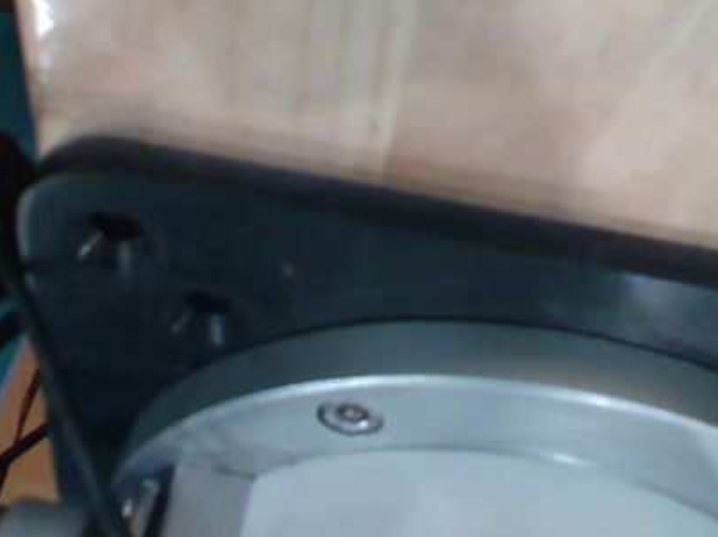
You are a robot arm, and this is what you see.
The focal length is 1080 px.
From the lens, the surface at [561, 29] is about 10.1 centimetres away.
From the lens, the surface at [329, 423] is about 14.3 centimetres away.
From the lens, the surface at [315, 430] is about 14.4 centimetres away.
